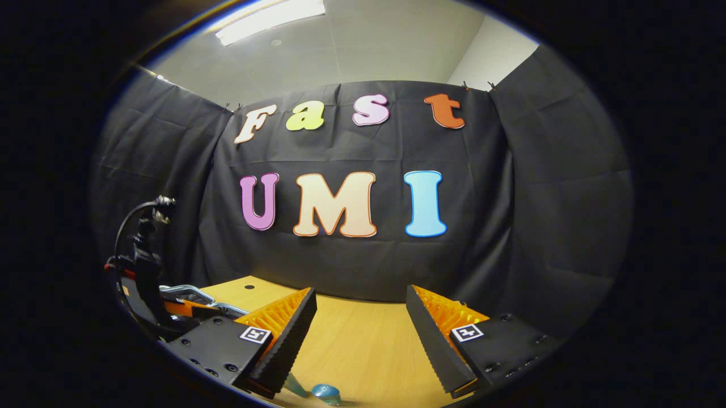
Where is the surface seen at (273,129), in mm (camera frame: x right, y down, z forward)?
(-550, -552, 922)

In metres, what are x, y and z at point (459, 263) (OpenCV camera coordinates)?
(0.437, 0.285, 0.714)

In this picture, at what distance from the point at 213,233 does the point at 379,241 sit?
3.441 feet

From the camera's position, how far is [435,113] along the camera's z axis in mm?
789

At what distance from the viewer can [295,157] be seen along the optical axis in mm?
871

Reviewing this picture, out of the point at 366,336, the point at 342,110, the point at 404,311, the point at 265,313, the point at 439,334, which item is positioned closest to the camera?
the point at 439,334

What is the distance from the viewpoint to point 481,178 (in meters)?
0.695

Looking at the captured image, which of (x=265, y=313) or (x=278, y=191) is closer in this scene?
(x=265, y=313)

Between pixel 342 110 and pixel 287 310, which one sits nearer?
pixel 287 310

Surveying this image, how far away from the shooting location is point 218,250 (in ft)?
2.868

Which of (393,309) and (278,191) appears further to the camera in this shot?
(278,191)

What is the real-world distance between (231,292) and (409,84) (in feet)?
5.386

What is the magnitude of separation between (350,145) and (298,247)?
62.4cm

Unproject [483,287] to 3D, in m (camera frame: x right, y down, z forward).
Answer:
(0.600, 0.447, 0.682)

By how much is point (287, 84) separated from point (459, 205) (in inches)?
116.93

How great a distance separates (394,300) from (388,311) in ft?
0.326

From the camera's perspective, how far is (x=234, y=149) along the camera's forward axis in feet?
3.089

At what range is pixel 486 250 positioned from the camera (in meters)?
0.692

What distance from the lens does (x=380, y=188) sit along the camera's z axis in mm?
805

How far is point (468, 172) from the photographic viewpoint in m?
0.718

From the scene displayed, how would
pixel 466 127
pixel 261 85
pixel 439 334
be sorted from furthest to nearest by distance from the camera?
pixel 261 85
pixel 466 127
pixel 439 334

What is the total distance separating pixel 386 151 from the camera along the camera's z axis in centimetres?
82.3

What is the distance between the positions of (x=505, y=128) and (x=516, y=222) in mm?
563
